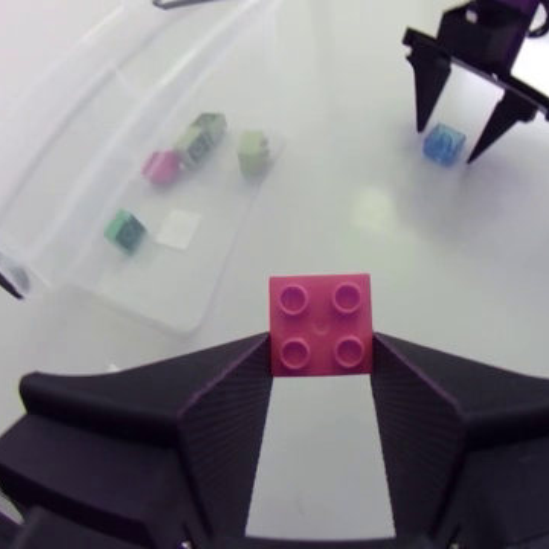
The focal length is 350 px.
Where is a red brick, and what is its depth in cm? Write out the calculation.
Location: (322, 324)
Edge pixels: (268, 326), (371, 323)
Size in the image = sqrt((371 - 268)^2 + (326 - 323)^2) = 103 px
Physical size ≈ 3.3 cm
Depth = focal length * physical size / size in the image = 350 * 3.3 / 103 = 11.2 cm
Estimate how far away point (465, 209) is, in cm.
29.2
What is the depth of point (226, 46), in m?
0.169
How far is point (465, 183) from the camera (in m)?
0.306
